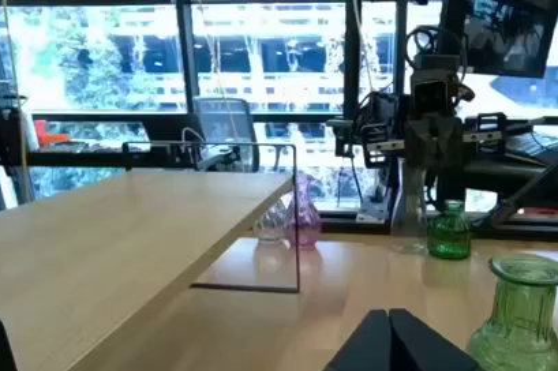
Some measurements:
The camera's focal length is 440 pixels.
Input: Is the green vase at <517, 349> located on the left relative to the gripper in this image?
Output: No
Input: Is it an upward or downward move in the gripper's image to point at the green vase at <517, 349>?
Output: down
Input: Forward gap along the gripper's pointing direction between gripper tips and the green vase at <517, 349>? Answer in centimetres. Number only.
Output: 14.1
